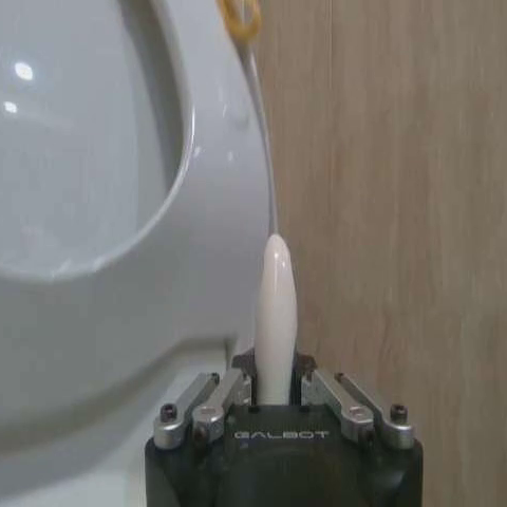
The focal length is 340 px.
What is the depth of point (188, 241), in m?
0.259
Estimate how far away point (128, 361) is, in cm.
24.2
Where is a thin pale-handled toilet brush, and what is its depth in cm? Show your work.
Pixel: (274, 317)
Endpoints: (257, 318), (297, 321)
Span in the image = √((297 − 257)² + (321 − 318)²) = 40 px
Real span ≈ 2.1 cm
Distance = focal length × real span ÷ span in the image = 340 × 2.1 ÷ 40 = 17.9 cm
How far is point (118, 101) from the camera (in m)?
0.311
